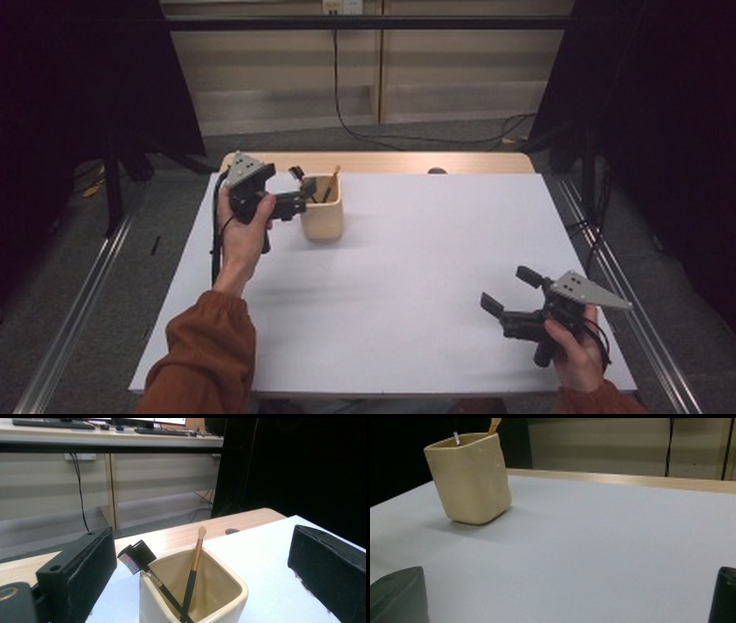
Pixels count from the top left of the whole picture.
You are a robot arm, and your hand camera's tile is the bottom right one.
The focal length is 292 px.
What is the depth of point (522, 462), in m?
1.50
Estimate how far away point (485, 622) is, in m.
0.25
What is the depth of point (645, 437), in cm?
140.9
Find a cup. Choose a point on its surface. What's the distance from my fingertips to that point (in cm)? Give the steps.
Where the fingertips would meet: at (564, 573), depth ~ 11.2 cm
Cup: at (469, 477), depth ~ 37.1 cm
Forward = object depth - fingertip depth = 37.1 - 11.2 = 25.9 cm
Right of the fingertips ~ -10.0 cm
Down from the fingertips ~ -10.8 cm
Straight-line distance = sqrt(forward**2 + right**2 + down**2) = sqrt(25.9**2 + (-10.0)**2 + (-10.8)**2) = 29.8 cm
